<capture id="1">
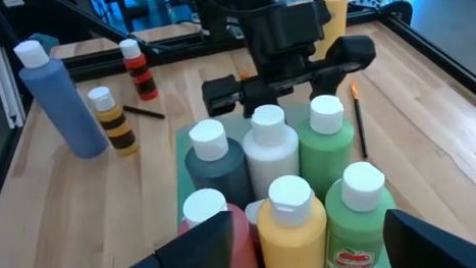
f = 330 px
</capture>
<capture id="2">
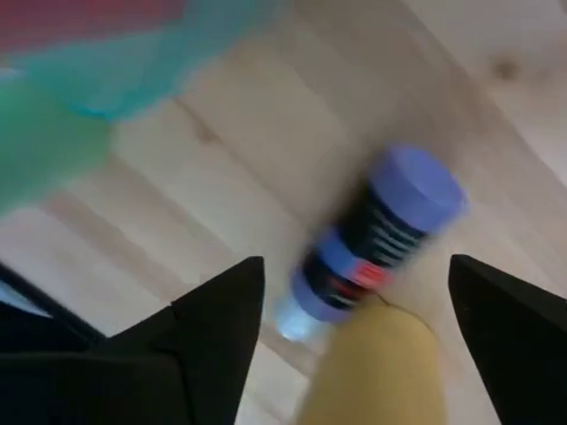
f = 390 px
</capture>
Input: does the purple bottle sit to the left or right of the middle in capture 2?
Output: Right
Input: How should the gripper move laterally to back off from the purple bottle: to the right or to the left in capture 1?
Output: Right
